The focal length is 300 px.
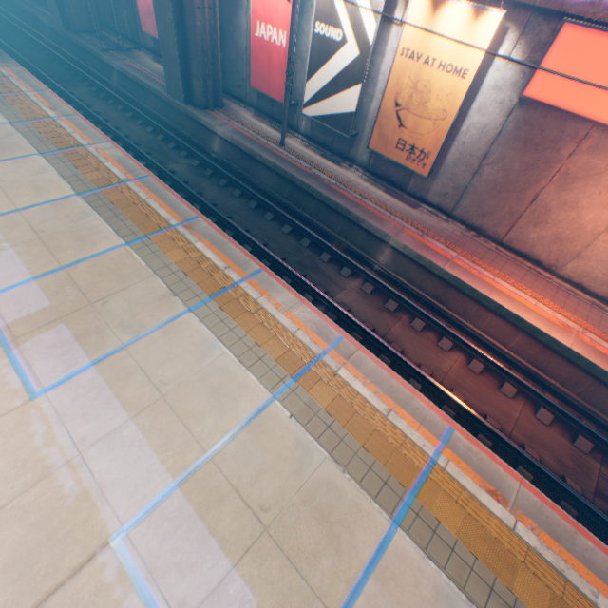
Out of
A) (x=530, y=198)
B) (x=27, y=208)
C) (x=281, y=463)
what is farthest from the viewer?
(x=530, y=198)

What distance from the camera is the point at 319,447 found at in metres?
5.79

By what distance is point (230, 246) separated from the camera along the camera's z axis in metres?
9.09

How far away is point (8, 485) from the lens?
474 cm

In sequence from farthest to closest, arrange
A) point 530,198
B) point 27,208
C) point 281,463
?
point 530,198 → point 27,208 → point 281,463

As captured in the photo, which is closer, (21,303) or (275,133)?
(21,303)

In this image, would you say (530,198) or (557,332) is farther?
(530,198)

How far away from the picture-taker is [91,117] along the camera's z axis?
15711 mm

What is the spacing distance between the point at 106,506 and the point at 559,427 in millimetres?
10520

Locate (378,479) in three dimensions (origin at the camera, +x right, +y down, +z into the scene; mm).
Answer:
(1371, 3223, 5590)

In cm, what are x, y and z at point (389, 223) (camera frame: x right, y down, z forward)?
(311, -294, 1113)

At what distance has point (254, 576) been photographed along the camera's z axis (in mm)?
4484

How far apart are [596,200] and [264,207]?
1085 centimetres

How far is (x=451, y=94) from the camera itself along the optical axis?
361 inches

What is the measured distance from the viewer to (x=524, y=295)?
959cm

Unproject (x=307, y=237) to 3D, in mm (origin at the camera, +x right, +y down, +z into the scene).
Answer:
(128, -2543, 11711)

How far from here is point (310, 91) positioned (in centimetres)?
1238

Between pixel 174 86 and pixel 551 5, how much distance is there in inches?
593

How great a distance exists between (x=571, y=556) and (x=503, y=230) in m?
9.09

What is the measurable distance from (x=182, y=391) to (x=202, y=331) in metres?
1.49

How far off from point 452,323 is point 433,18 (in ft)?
29.5

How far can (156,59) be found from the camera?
1927 centimetres

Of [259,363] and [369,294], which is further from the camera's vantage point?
[369,294]
